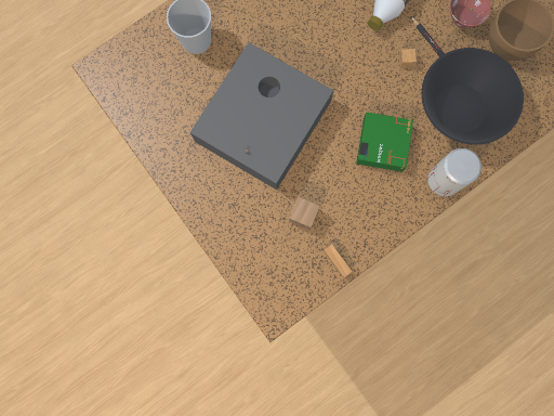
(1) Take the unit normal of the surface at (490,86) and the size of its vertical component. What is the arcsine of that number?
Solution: Roughly 31°
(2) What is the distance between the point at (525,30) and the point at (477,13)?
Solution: Roughly 104mm
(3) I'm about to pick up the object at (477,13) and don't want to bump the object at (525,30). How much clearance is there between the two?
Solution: Roughly 11mm
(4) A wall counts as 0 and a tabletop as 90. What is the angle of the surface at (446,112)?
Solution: Roughly 90°
